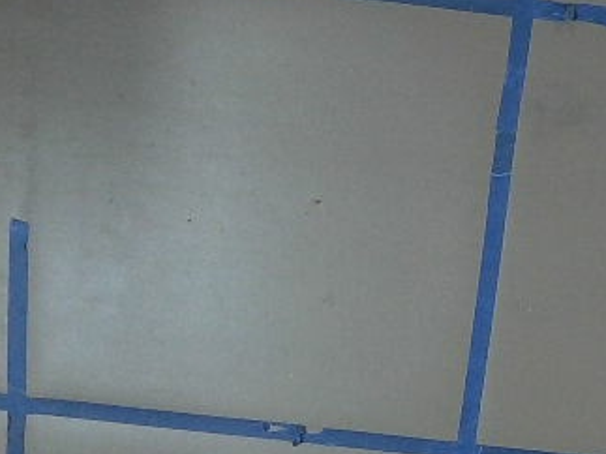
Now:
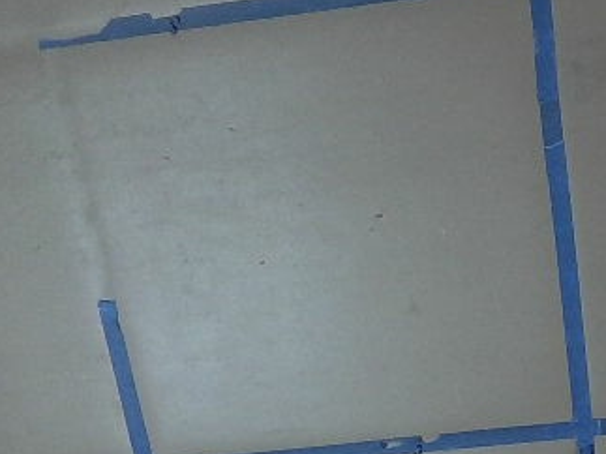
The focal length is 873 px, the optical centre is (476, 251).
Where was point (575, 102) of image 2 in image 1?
[529, 139]
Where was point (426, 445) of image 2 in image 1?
[308, 436]
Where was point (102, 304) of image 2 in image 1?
[14, 224]
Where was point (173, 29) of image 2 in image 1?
out of view
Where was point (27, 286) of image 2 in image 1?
out of view
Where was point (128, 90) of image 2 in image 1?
[97, 19]
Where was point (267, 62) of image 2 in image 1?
[244, 27]
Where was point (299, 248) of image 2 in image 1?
[230, 214]
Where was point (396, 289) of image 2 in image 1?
[316, 277]
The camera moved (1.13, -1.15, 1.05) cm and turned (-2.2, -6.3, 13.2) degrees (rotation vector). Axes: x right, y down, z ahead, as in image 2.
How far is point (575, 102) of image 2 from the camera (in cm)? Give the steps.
In image 1: (529, 139)
Lens distortion: small
Corrected for the turn = (529, 139) rotated by (2.2, 6.3, -13.2) degrees = (595, 83)
Shift in x = 595 - 575 = 20 px
Pixels from centre = 595 - 476 = 119 px
Depth = (focal length * move right - pixels from centre * move ahead) / shift = (873 * 1.13 - 119 * 1.05) / 20 = (986.49 - 124.95) / 20 = 861.54 / 20 = 43.1 cm
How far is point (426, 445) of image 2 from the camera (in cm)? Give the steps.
In image 1: (308, 436)
Lens distortion: small
Corrected for the turn = (308, 436) rotated by (2.2, 6.3, -13.2) degrees = (448, 421)
Shift in y = 421 - 445 = -24 px
Pixels from centre = 421 - 251 = 170 px
Depth = (focal length * move down - pixels from centre * move ahead) / shift = (873 * (-1.15) - 170 * 1.05) / (-24) = (-1003.95 - 178.5) / (-24) = -1182.45 / (-24) = 49.3 cm
